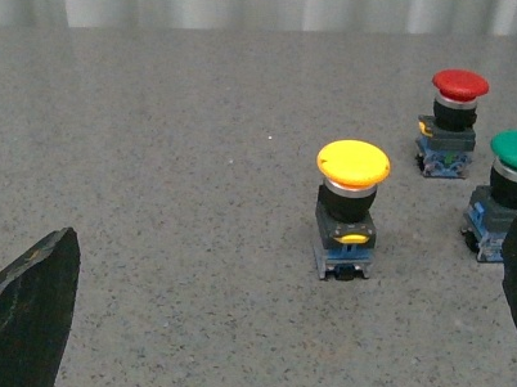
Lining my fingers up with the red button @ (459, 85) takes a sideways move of 0.147 m right.
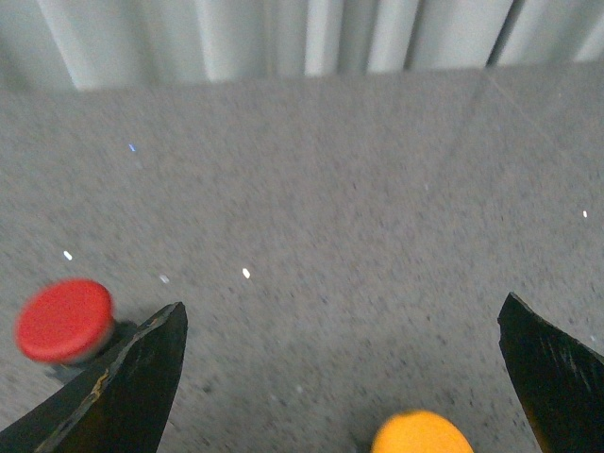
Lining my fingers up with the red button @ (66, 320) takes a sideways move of 0.105 m left.
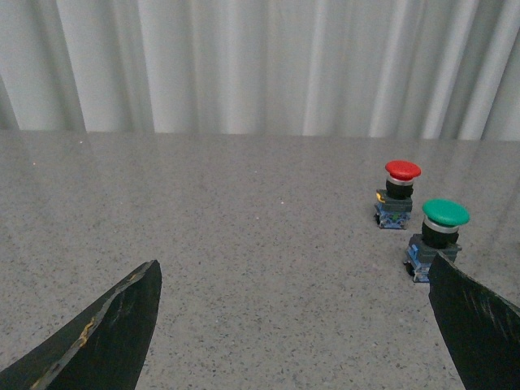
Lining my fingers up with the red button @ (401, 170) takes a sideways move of 0.147 m right.
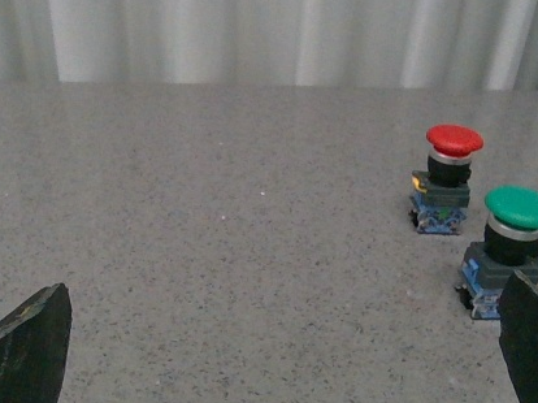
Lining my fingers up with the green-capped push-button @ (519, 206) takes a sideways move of 0.151 m right.
